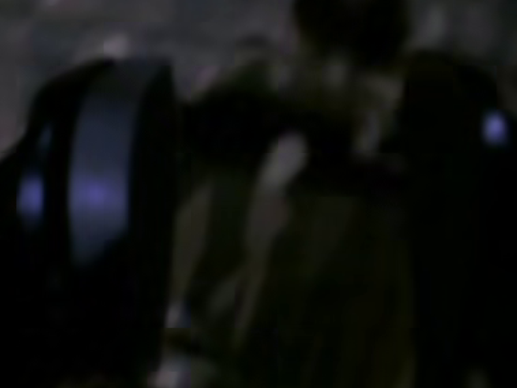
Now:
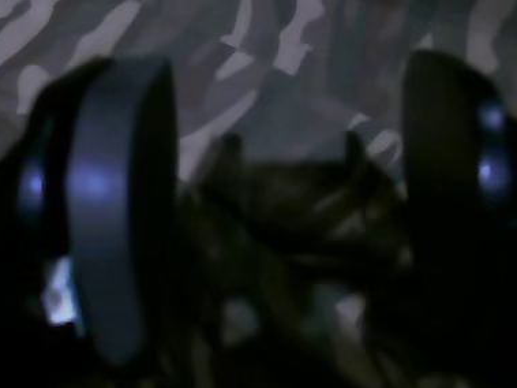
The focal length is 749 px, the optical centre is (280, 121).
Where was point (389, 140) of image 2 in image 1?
hidden
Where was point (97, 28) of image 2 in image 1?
out of view
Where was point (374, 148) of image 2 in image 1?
hidden
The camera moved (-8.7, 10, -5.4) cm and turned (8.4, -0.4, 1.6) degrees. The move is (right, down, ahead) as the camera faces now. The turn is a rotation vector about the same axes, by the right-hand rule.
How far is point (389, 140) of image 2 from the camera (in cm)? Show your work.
Match in image 1: hidden, so can't triangulate
Depth by eye ≈ 29.4 cm
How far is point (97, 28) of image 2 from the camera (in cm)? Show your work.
Match in image 1: out of view, so can't triangulate
Depth by eye ≈ 28.4 cm
